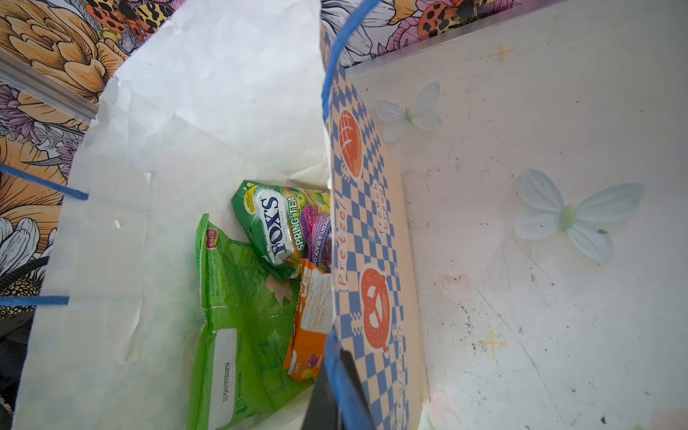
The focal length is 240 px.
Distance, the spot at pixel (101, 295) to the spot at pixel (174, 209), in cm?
8.5 cm
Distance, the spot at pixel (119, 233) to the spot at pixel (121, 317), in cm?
6.0 cm
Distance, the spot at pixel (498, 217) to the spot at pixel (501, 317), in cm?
11.0 cm
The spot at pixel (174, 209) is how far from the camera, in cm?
22.6 cm
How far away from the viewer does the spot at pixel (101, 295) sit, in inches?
6.5 in
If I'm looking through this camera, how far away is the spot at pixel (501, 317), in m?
0.270 m
